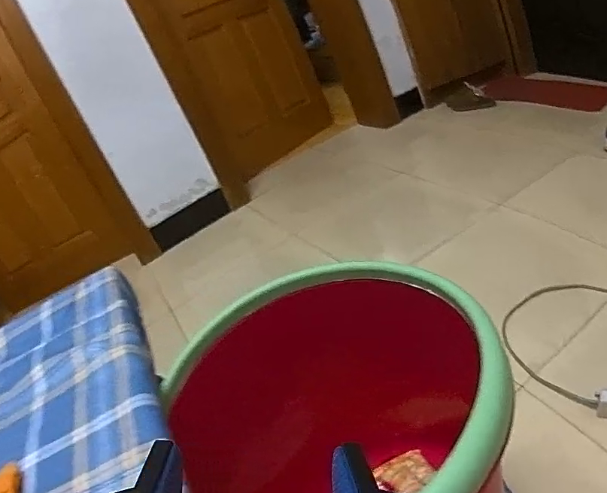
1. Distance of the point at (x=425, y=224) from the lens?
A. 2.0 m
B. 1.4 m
B
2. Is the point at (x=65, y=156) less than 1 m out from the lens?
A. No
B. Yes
A
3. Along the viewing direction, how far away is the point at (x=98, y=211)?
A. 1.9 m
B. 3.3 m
A
